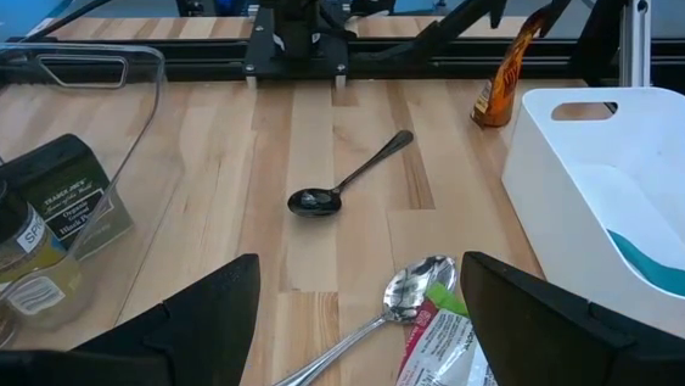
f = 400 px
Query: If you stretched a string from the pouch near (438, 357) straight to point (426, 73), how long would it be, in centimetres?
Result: 36.5 centimetres
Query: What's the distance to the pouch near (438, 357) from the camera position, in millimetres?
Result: 223 millimetres
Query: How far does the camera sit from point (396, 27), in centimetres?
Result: 57.8 centimetres
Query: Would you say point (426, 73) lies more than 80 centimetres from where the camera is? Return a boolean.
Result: false
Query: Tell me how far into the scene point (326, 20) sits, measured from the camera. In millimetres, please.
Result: 476 millimetres
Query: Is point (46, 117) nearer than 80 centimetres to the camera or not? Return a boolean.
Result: true
